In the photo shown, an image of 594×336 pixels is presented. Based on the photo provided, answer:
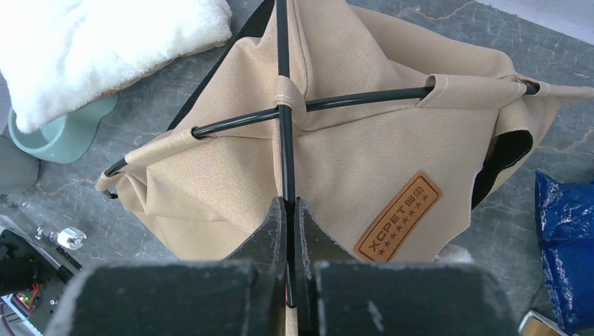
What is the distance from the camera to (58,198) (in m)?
0.573

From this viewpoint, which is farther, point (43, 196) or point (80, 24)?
point (43, 196)

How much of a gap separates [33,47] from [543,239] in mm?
704

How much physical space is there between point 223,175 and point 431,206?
13.2cm

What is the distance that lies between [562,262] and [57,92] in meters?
0.688

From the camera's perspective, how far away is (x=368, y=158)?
179 millimetres

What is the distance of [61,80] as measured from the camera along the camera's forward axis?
0.432m

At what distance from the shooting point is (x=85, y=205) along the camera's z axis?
557mm

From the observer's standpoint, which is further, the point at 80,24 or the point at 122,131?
the point at 122,131

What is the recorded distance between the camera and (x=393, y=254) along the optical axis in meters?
0.191

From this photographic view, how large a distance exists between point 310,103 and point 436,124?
82 mm

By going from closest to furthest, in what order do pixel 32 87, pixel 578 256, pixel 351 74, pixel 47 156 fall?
pixel 351 74 < pixel 578 256 < pixel 32 87 < pixel 47 156

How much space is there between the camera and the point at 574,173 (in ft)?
1.269

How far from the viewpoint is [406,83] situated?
18.4 centimetres

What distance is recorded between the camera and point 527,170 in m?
0.399

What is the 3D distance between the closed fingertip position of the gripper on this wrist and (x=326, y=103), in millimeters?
55

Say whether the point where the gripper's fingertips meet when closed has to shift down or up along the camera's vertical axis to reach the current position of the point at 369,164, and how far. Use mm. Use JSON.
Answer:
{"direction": "up", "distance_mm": 20}

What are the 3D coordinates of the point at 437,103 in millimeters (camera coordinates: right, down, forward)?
(84, -38, 177)

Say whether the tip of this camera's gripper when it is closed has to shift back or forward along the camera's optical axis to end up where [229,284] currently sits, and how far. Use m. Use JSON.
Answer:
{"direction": "back", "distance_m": 0.116}

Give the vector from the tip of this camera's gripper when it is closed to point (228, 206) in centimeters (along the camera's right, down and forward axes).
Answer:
(-3.7, 0.4, 2.3)

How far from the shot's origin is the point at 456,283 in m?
0.033

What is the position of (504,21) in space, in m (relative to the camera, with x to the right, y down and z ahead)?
(0.297, -0.210, 0.424)

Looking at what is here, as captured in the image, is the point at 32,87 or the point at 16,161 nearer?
the point at 32,87

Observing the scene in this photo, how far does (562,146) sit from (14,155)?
0.886 meters

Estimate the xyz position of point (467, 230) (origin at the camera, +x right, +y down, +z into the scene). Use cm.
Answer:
(23.3, 8.4, 40.7)

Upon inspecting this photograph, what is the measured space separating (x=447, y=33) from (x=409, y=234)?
0.376 m

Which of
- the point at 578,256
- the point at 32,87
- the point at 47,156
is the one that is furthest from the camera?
the point at 47,156
